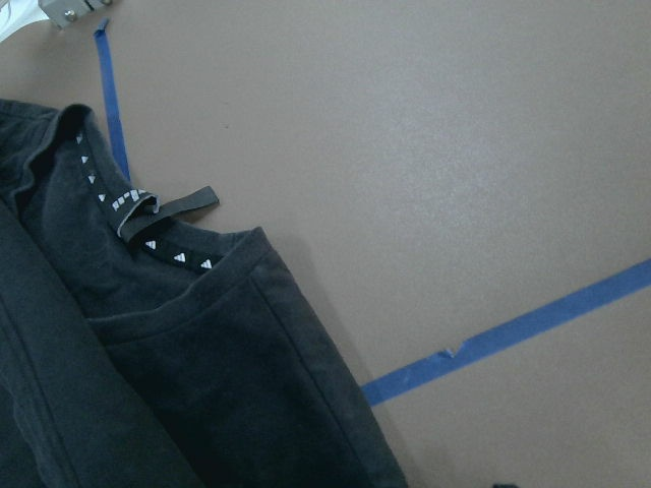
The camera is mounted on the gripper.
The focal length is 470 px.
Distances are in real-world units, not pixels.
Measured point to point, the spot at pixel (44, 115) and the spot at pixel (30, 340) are 0.183 m apart.
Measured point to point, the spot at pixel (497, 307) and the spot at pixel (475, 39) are 0.168 m apart.
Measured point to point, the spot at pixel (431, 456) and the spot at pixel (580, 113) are 0.182 m apart.
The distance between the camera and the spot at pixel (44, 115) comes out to 0.337 m.
